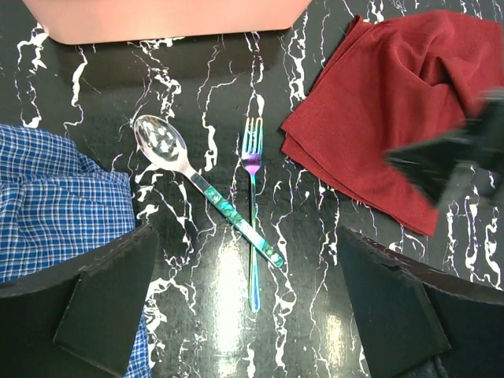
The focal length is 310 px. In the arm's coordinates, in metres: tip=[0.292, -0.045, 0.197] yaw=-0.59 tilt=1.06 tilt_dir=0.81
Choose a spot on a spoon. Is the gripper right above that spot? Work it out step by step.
Spoon: pixel (160, 141)
Going straight down, the gripper lands at: (199, 239)
Error right in the image: about -0.046 m
Error up in the image: about 0.094 m
Image right, in the arm's axes = (cos(yaw), sin(yaw)) = (cos(-0.59), sin(-0.59)) = (0.831, -0.556)
Image up, in the arm's axes = (-sin(yaw), cos(yaw)) = (0.556, 0.831)
Move = error right * image right + error up * image up = -0.046 * (0.831, -0.556) + 0.094 * (0.556, 0.831) = (0.014, 0.104) m
New position = tip + move = (0.292, -0.045) + (0.014, 0.104) = (0.306, 0.059) m
Length of the move = sqrt(0.014^2 + 0.104^2) = 0.105 m
Lined up (within 0.02 m)? 0.105 >= 0.02, so no
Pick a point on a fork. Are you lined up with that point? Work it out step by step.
Fork: pixel (253, 135)
Going straight down, the gripper lands at: (199, 239)
Error right in the image: about 0.056 m
Error up in the image: about 0.119 m
Image right, in the arm's axes = (cos(yaw), sin(yaw)) = (cos(-0.59), sin(-0.59)) = (0.831, -0.556)
Image up, in the arm's axes = (-sin(yaw), cos(yaw)) = (0.556, 0.831)
Move = error right * image right + error up * image up = 0.056 * (0.831, -0.556) + 0.119 * (0.556, 0.831) = (0.113, 0.068) m
New position = tip + move = (0.292, -0.045) + (0.113, 0.068) = (0.405, 0.023) m
Length of the move = sqrt(0.113^2 + 0.068^2) = 0.132 m
Lined up (within 0.02 m)? 0.132 >= 0.02, so no
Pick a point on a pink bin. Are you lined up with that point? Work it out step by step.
Pink bin: pixel (71, 21)
Going straight down, the gripper lands at: (199, 239)
Error right in the image: about -0.131 m
Error up in the image: about 0.192 m
Image right, in the arm's axes = (cos(yaw), sin(yaw)) = (cos(-0.59), sin(-0.59)) = (0.831, -0.556)
Image up, in the arm's axes = (-sin(yaw), cos(yaw)) = (0.556, 0.831)
Move = error right * image right + error up * image up = -0.131 * (0.831, -0.556) + 0.192 * (0.556, 0.831) = (-0.002, 0.232) m
New position = tip + move = (0.292, -0.045) + (-0.002, 0.232) = (0.290, 0.187) m
Length of the move = sqrt((-0.002)^2 + 0.232^2) = 0.232 m
Lined up (within 0.02 m)? 0.232 >= 0.02, so no
